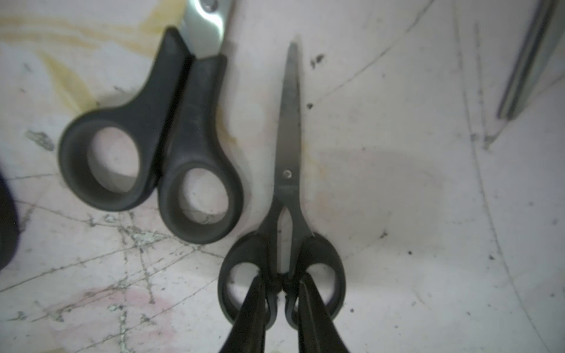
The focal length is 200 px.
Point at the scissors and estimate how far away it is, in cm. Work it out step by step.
Location: (167, 119)
Endpoints: (66, 129), (215, 120)
Size in the image = √((215 - 66)² + (129 - 120)²) = 149 px
True size ≈ 5.0 cm
Distance from the camera = focal length × true size / size in the image = 200 × 5.0 / 149 = 6.7 cm
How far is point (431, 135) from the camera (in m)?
0.07
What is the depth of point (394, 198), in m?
0.08
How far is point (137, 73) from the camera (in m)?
0.07
